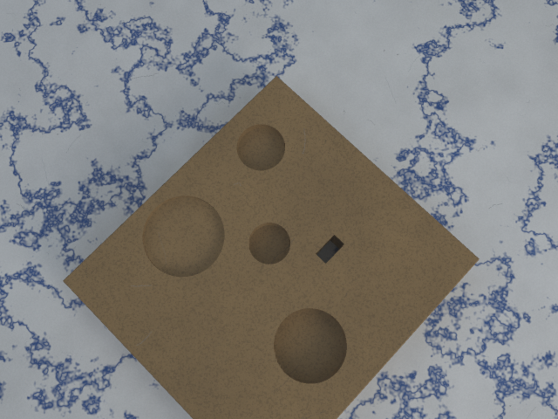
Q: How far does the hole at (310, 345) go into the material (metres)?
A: 0.01
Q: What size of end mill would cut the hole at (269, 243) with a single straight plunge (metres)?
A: 0.02
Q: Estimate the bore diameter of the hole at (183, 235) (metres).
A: 0.04
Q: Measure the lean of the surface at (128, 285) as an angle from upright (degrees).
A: 90
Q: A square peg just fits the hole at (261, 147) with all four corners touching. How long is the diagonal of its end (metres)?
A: 0.02
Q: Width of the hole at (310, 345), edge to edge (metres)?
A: 0.03
